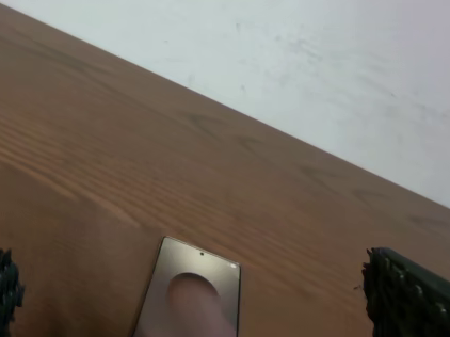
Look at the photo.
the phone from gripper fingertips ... 19.6 cm
